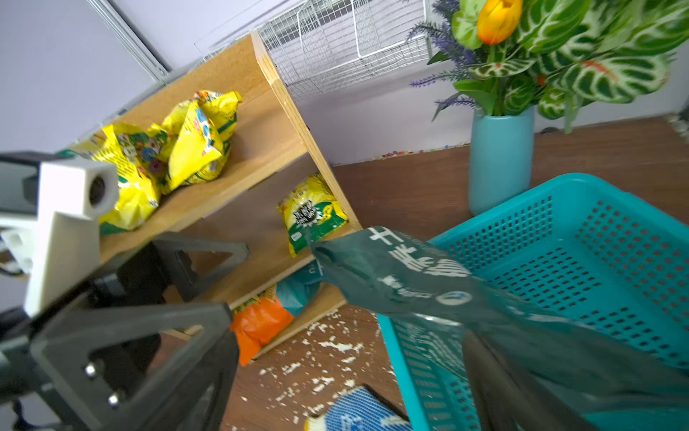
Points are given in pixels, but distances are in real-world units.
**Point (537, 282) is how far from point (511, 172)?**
158 millimeters

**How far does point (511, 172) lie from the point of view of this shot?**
355 millimeters

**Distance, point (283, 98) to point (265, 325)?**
359 millimeters

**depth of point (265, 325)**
425 millimeters

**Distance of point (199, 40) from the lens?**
636 millimeters

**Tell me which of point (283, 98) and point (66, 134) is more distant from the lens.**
point (66, 134)

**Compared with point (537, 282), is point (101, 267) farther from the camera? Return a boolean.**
false

